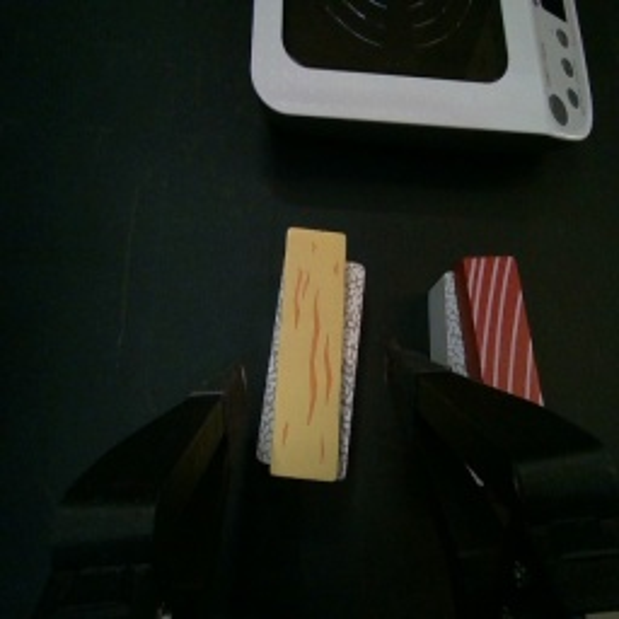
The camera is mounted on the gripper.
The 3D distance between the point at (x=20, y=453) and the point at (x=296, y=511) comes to 0.116 m.
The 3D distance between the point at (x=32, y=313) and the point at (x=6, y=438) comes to 0.041 m.
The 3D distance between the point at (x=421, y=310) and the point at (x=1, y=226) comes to 0.197 m.
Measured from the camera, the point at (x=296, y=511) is 0.157 m away.
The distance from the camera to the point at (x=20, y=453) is 0.155 m.
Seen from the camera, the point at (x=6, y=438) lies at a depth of 0.156 m.
